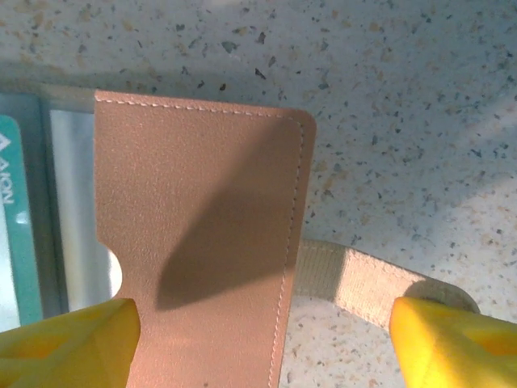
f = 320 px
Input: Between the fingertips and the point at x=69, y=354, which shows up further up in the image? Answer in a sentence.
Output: In the image, the fingertips appear further up.
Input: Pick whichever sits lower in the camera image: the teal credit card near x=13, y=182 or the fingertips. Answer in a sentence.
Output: In the camera image, the fingertips appear lower than the teal credit card near x=13, y=182.
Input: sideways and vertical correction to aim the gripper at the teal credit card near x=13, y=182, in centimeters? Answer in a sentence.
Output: The planar move that aligns the end effector with the teal credit card near x=13, y=182 is 6.7 cm to the left and 3.9 cm up.
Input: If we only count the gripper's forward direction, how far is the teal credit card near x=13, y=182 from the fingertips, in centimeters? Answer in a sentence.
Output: The teal credit card near x=13, y=182 lies ahead of the gripper tips, along the gripper axis, by 0.7 cm.
